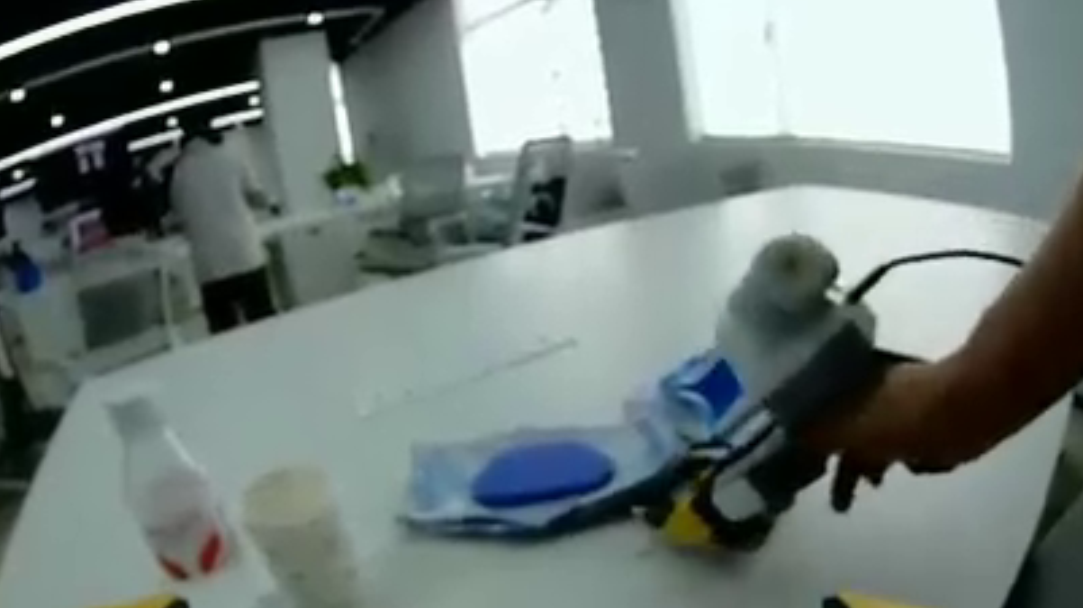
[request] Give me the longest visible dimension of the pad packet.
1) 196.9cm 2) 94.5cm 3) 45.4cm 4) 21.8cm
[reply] 4
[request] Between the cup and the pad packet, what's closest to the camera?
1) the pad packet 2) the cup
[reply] 2
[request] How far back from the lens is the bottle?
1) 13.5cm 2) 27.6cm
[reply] 2
